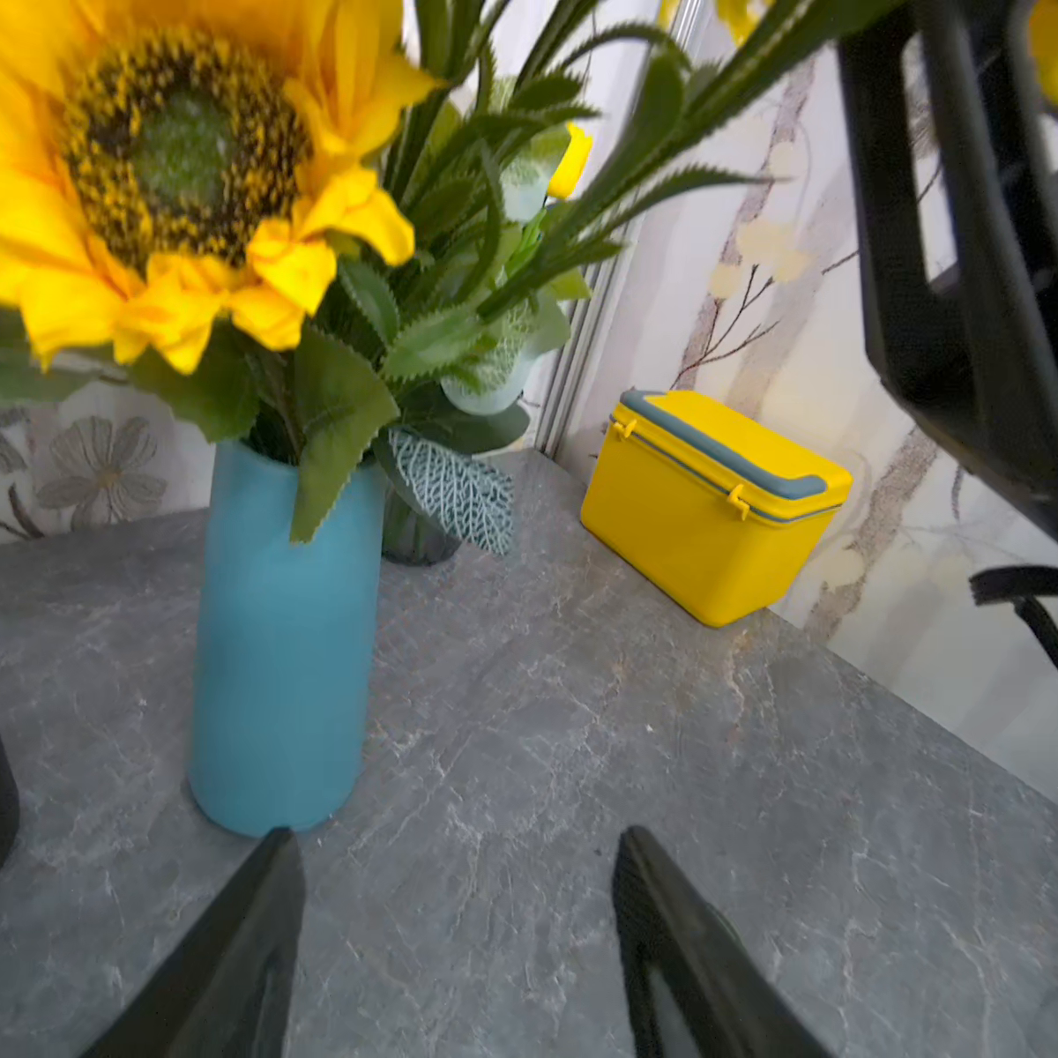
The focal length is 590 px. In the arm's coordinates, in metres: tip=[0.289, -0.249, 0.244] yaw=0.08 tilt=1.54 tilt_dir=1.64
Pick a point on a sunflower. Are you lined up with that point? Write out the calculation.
Sunflower: at (151, 145)
Where the gripper would land if lowered vertically: below the picture
Offset right in the picture ≈ -0.079 m
Offset up in the picture ≈ 0.077 m
Picture right, in the arm's axes = (cos(yaw), sin(yaw)) = (cos(0.08), sin(0.08)) = (0.997, 0.080)
Picture up, in the arm's axes = (-sin(yaw), cos(yaw)) = (-0.080, 0.997)
Move = offset right * picture right + offset up * picture up = -0.079 * (0.997, 0.080) + 0.077 * (-0.080, 0.997) = (-0.085, 0.070) m
New position = tip + move = (0.289, -0.249) + (-0.085, 0.070) = (0.204, -0.179) m
Distance to move = sqrt((-0.085)^2 + 0.070^2) = 0.110 m
Lined up (within 0.02 m)? 0.110 >= 0.02, so no
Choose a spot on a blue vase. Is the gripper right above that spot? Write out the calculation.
Blue vase: at (286, 629)
Where the gripper would land if lowered vertically: below the picture
Offset right in the picture ≈ -0.053 m
Offset up in the picture ≈ 0.148 m
Picture right, in the arm's axes = (cos(yaw), sin(yaw)) = (cos(0.08), sin(0.08)) = (0.997, 0.080)
Picture up, in the arm's axes = (-sin(yaw), cos(yaw)) = (-0.080, 0.997)
Move = offset right * picture right + offset up * picture up = -0.053 * (0.997, 0.080) + 0.148 * (-0.080, 0.997) = (-0.065, 0.143) m
New position = tip + move = (0.289, -0.249) + (-0.065, 0.143) = (0.224, -0.106) m
Distance to move = sqrt((-0.065)^2 + 0.143^2) = 0.157 m
Lined up (within 0.02 m)? 0.157 >= 0.02, so no
